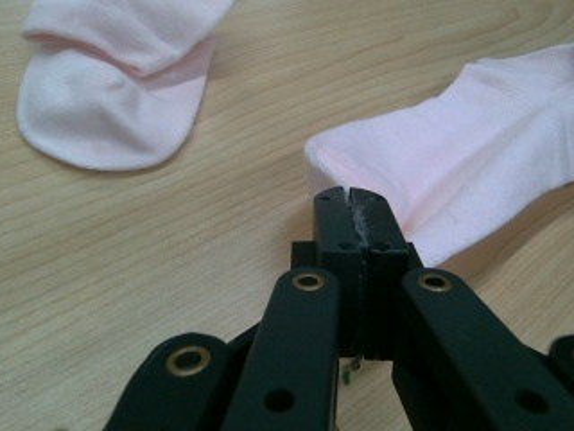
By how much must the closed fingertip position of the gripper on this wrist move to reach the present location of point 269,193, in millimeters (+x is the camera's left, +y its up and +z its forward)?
(23, 17, 48)

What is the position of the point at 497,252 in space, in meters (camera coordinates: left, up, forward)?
(-0.089, -0.016, 0.160)

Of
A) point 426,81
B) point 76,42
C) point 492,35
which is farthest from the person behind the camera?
point 492,35

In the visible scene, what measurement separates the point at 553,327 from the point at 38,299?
0.181 m

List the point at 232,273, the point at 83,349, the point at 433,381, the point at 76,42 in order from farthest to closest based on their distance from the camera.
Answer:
the point at 76,42
the point at 232,273
the point at 83,349
the point at 433,381

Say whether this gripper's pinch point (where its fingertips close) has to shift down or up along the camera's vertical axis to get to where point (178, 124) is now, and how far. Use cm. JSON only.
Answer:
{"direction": "up", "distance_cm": 4.6}

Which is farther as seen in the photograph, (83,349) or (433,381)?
(83,349)

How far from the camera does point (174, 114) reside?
17.2 cm

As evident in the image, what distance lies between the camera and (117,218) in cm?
14.5

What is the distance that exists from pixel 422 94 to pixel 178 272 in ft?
0.543

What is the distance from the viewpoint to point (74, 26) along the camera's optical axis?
0.174 m

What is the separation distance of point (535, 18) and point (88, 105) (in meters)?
0.334

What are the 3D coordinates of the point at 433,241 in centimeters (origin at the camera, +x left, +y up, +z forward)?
(-4.2, -0.8, 11.0)

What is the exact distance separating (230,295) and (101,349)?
41 millimetres

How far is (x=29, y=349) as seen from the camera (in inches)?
4.57

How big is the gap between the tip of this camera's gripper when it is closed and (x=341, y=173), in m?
0.027

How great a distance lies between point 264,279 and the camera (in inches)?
5.45

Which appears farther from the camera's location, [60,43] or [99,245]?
[60,43]

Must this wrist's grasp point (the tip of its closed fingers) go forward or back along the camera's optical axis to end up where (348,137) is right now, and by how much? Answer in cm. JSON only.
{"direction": "forward", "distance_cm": 3.2}

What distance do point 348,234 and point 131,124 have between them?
0.110 meters

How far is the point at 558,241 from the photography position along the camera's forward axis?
0.553 feet

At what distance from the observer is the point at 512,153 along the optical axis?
0.470 ft

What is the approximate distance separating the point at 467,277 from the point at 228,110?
0.129 m

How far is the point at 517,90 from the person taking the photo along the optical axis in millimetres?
182

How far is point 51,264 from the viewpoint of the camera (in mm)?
131

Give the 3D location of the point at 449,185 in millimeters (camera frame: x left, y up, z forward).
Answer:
(-60, 11, 141)
